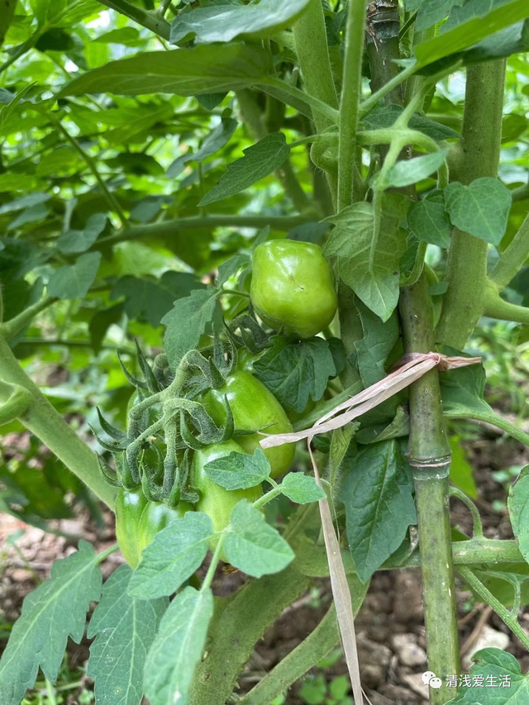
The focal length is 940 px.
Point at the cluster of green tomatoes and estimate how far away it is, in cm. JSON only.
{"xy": [214, 406], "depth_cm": 46.3}
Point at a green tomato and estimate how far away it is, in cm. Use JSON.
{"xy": [216, 493], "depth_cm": 43.6}
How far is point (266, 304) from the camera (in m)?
0.469
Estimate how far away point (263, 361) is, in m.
0.480
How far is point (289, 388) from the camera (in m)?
0.484
